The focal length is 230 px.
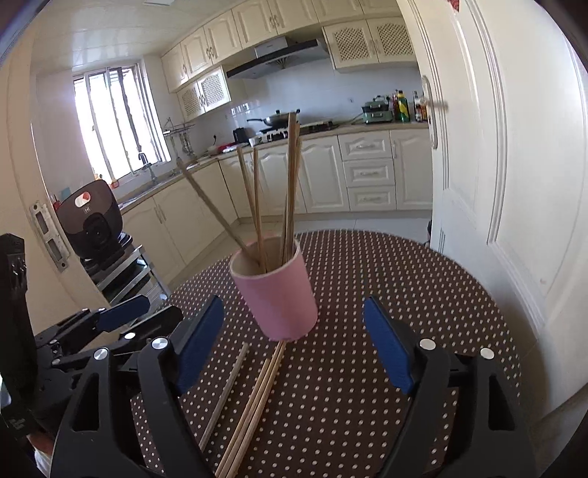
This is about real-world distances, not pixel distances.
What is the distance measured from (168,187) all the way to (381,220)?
171.8 centimetres

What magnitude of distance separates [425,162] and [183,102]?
2.554m

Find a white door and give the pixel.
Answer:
[515,184]

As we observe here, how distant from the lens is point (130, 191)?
5.571 ft

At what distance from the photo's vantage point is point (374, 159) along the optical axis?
5.074ft

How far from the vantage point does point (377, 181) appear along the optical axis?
1632 mm

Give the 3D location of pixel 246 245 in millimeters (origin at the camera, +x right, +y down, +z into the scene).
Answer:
(-55, 7, 263)

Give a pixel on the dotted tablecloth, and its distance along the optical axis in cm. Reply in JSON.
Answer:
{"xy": [386, 294], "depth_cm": 28.0}

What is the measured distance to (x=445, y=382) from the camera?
0.047m

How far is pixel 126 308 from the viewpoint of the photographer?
15.0 centimetres

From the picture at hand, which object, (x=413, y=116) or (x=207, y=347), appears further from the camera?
(x=413, y=116)

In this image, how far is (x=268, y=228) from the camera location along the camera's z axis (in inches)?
83.56

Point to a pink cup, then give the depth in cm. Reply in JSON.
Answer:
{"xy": [276, 298], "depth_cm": 22.2}

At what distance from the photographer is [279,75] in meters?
1.834

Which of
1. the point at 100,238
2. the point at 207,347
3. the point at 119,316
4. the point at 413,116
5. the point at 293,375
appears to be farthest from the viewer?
the point at 413,116

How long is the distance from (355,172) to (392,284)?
1.529 meters

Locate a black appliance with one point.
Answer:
[94, 221]

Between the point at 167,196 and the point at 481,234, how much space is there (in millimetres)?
1838

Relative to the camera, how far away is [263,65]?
153.6cm

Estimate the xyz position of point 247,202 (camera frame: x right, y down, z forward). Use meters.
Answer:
(-0.457, -0.365, 2.214)

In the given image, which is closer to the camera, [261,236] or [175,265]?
[261,236]
